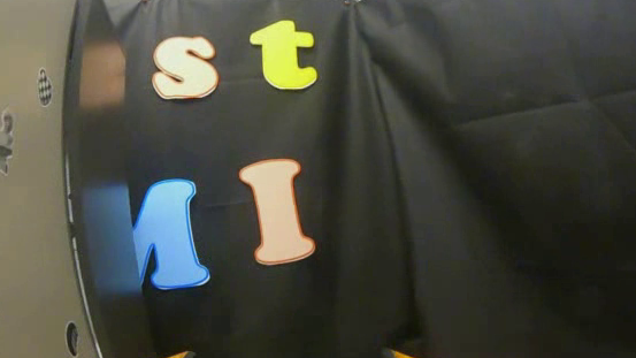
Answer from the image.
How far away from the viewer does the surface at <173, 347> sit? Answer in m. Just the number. 0.80
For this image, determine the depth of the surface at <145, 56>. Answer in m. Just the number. 0.94
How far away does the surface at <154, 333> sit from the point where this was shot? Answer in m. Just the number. 0.79
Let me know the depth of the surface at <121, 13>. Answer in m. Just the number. 0.95
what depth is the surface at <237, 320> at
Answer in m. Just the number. 0.86
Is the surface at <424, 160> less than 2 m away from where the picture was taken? yes
